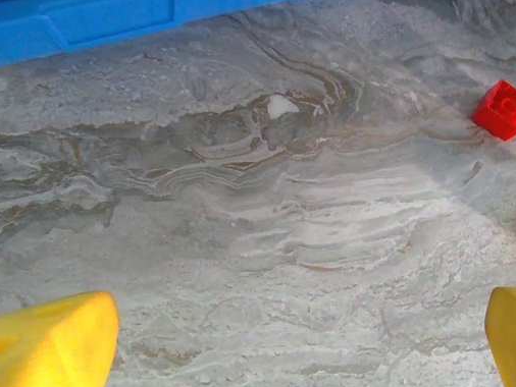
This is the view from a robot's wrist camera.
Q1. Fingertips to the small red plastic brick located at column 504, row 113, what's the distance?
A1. 259mm

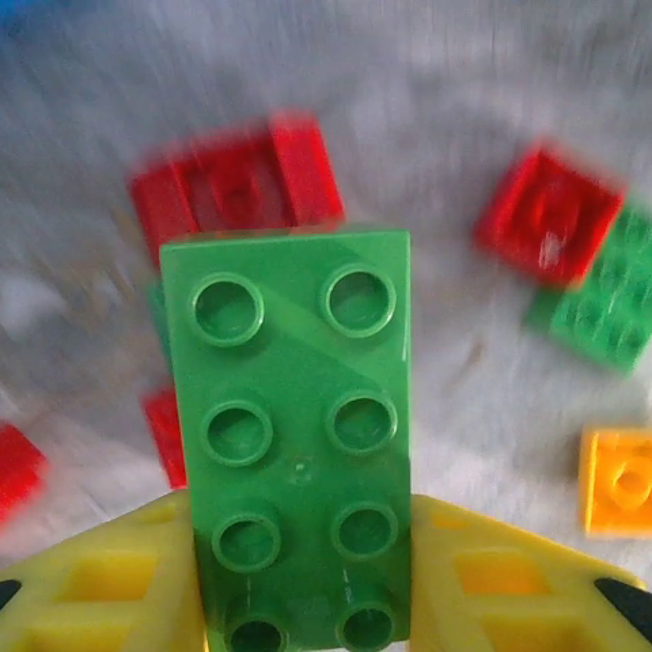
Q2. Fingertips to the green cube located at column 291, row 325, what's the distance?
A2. 41mm

